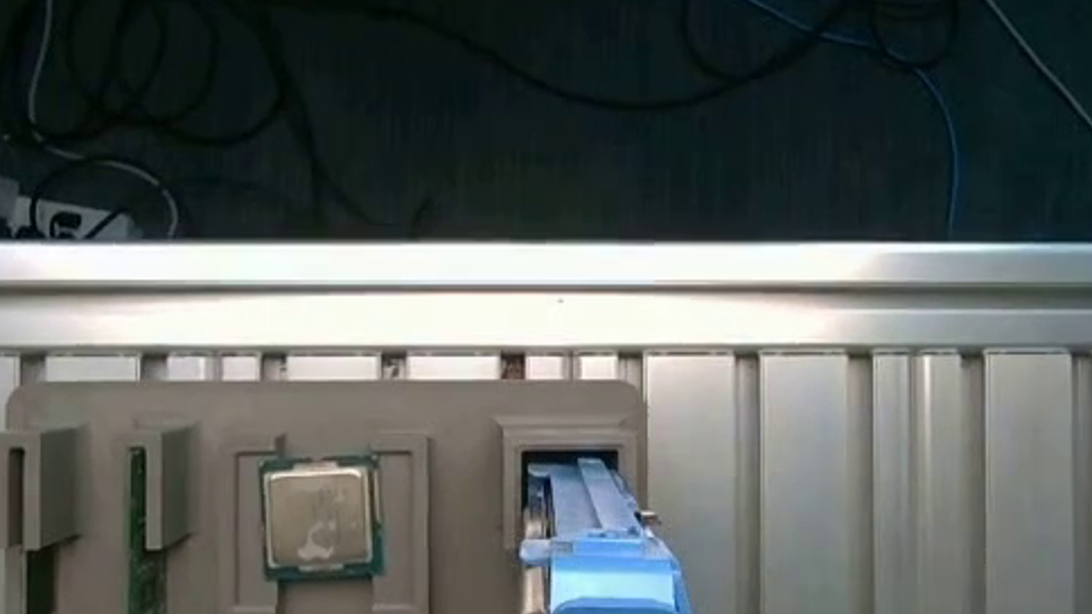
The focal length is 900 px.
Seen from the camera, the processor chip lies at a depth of 28 centimetres.
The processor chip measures 3 centimetres across.
